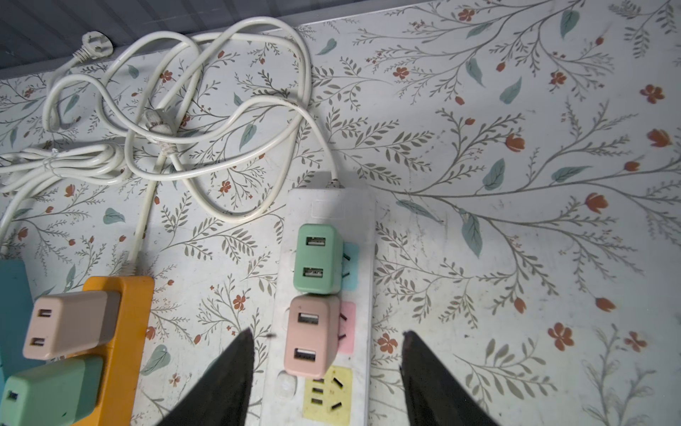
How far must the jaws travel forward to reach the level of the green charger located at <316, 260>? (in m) 0.057 m or so.
